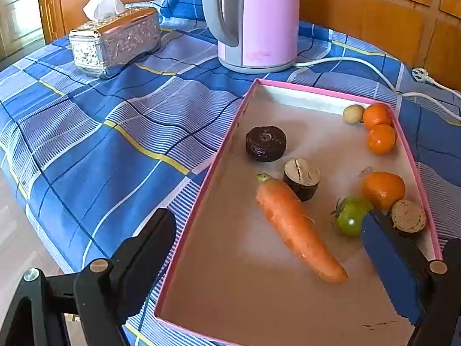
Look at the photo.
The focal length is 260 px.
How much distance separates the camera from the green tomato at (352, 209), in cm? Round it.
19 centimeters
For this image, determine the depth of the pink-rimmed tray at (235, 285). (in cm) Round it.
16 centimeters
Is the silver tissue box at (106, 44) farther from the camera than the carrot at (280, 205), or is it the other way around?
the silver tissue box
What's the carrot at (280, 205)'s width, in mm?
24 millimeters
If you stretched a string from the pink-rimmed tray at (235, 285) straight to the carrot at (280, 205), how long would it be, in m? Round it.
0.07 meters
